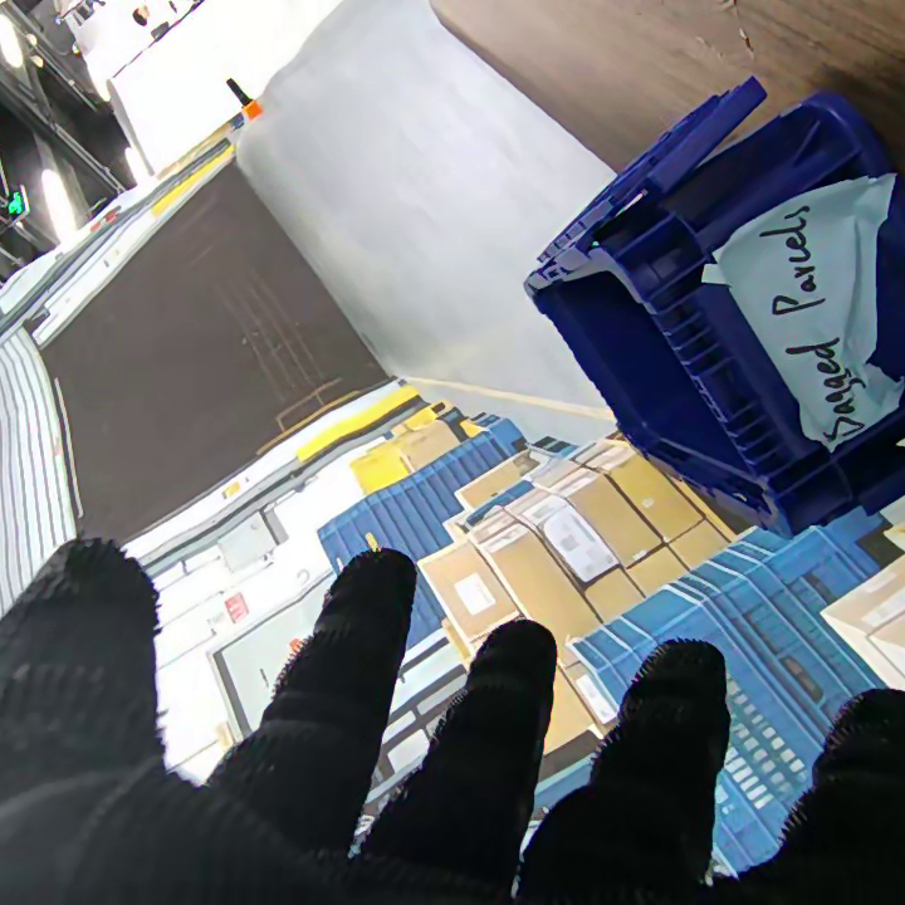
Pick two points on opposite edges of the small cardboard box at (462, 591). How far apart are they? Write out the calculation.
Real size ≈ 5.4 cm
Edge pixels: (441, 604), (495, 572)
Size in the image = √((495 − 441)² + (604 − 572)²) = 63 px
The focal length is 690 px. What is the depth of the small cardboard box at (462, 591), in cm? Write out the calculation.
Depth = focal length × real size / size in the image = 690 × 5.4 / 63 = 59.1 cm
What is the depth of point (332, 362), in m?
0.787
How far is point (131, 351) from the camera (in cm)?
91.0
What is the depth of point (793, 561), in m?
0.539
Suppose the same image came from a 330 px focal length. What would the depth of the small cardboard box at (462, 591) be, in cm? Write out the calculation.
Depth = focal length × real size / size in the image = 330 × 5.4 / 63 = 28.3 cm
